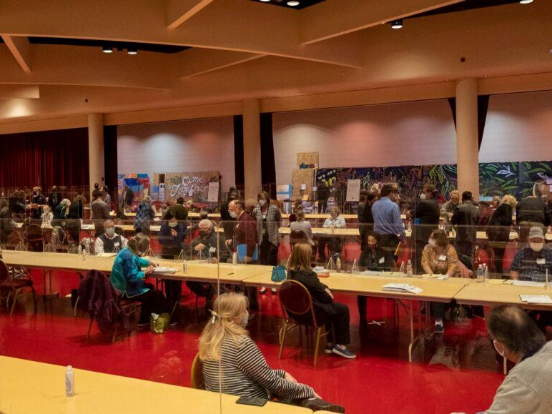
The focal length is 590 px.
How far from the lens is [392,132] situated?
15054 millimetres

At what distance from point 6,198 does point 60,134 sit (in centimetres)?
311

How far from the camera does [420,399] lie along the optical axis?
4749mm

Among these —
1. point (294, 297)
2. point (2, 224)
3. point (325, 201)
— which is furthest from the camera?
point (325, 201)

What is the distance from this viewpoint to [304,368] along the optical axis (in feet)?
18.4

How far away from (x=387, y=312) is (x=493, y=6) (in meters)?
7.73

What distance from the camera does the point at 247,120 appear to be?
15965mm

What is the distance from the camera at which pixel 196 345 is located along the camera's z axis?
619 cm

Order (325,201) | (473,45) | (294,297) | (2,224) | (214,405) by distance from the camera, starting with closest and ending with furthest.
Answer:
1. (214,405)
2. (294,297)
3. (2,224)
4. (473,45)
5. (325,201)

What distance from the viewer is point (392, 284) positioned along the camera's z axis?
6.13 meters

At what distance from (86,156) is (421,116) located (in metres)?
11.0

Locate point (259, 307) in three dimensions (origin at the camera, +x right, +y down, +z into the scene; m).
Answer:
(-0.22, 1.34, 7.88)

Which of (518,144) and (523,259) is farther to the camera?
(518,144)

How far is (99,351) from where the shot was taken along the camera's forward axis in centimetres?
619

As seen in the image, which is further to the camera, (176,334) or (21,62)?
(21,62)

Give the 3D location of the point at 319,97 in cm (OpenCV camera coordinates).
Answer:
(113, -289, 1560)

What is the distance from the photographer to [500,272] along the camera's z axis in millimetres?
6328

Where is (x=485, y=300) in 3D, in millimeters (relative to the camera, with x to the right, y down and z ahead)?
(1838, 823, 5280)

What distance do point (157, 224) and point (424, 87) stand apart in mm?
8944

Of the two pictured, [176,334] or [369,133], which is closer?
[176,334]

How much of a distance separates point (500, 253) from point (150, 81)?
36.6 ft

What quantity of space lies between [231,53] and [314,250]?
7.57m

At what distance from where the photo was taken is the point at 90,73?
1424 centimetres
